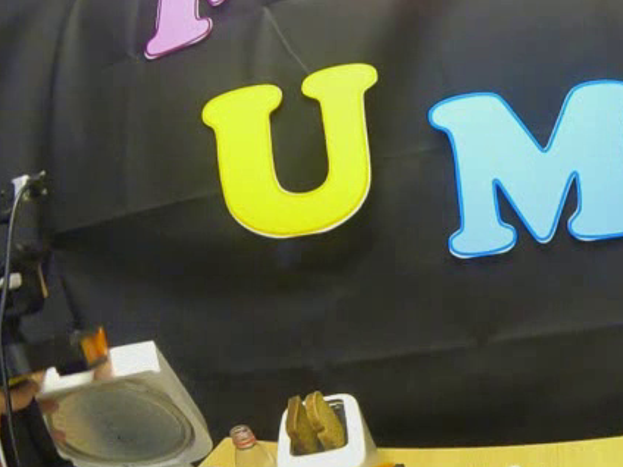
Of pixel <253, 215> and pixel <487, 243>, the one farther from the camera is pixel <253, 215>.
Between pixel <545, 87> and pixel <338, 256>, the object deeper in the scene is pixel <338, 256>.
The vector from pixel <338, 256> to pixel <545, 87> has a length of 46.7 cm.
Pixel <238, 215> and pixel <216, 91> sit about 27.1 cm from each other.
Pixel <253, 215> lies at a distance from pixel <487, 243> of about 41.3 cm.
